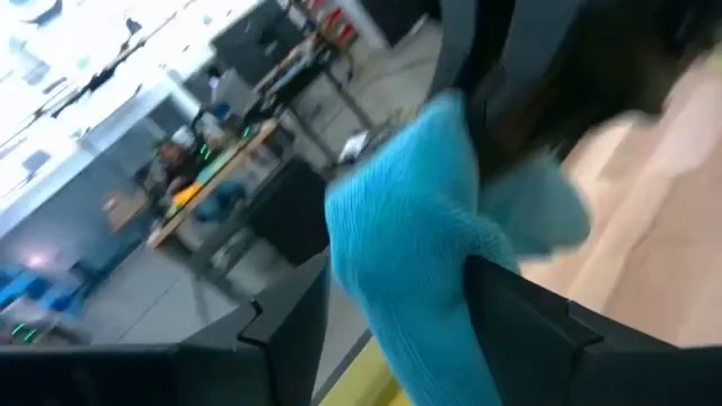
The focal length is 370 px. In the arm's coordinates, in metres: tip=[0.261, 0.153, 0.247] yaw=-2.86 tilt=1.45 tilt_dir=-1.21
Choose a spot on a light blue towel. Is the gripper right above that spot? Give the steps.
Light blue towel: at (410, 227)
Where the gripper would land: (398, 270)
Offset right in the picture ≈ 0.011 m
Offset up in the picture ≈ -0.001 m
Picture right, in the arm's axes = (cos(yaw), sin(yaw)) = (cos(-2.86), sin(-2.86)) = (-0.961, -0.278)
Picture up, in the arm's axes = (-sin(yaw), cos(yaw)) = (0.278, -0.961)
Move = offset right × picture right + offset up × picture up = 0.011 × (-0.961, -0.278) + (-0.001) × (0.278, -0.961) = (-0.011, -0.002) m
New position = tip + move = (0.261, 0.153) + (-0.011, -0.002) = (0.250, 0.151) m
Length of the move = √((-0.011)² + (-0.002)²) = 0.011 m
Lined up (within 0.02 m)? 0.011 < 0.02, so yes
